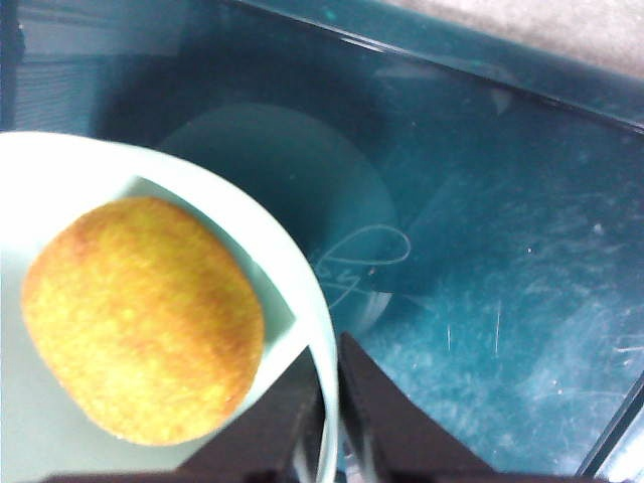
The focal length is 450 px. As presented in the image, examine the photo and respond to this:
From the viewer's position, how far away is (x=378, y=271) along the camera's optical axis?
5.48 inches

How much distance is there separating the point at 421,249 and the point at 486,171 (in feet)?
0.09

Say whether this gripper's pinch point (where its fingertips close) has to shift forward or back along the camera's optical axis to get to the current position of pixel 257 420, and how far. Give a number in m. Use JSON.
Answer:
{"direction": "back", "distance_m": 0.044}

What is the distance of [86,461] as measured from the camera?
144 mm

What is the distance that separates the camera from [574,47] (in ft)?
0.36

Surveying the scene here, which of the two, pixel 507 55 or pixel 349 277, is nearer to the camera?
pixel 507 55

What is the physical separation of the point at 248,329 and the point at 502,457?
0.10 metres

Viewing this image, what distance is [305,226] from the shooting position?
0.459 ft

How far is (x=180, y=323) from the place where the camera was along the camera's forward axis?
11.6 cm

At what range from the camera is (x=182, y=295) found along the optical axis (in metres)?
0.12

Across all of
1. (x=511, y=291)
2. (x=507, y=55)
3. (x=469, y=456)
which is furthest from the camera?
(x=511, y=291)

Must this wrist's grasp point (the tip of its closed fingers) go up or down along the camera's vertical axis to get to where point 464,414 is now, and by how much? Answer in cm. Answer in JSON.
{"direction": "down", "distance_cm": 2.7}

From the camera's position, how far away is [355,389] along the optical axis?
0.297ft

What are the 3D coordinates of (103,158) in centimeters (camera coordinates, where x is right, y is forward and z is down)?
(-5.1, 10.3, -1.8)

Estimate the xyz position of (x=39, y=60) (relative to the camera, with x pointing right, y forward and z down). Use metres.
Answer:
(-0.091, 0.142, -0.056)

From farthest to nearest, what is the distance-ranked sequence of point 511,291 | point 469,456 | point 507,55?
point 511,291, point 507,55, point 469,456

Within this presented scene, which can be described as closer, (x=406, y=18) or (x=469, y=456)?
(x=469, y=456)

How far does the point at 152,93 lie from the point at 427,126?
8.2 cm

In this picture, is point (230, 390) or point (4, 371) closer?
point (230, 390)

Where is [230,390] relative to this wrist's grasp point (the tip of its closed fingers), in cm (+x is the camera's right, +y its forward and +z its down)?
(-2.7, -0.2, 1.0)

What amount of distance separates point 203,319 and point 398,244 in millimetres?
59

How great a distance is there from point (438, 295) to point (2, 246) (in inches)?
5.12

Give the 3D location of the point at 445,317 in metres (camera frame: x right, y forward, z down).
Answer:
(0.035, 0.139, 0.024)

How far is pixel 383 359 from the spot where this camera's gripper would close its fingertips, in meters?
0.03

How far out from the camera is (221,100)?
5.24 inches

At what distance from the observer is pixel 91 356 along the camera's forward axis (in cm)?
11.8

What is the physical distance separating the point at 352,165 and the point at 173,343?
6.8 cm
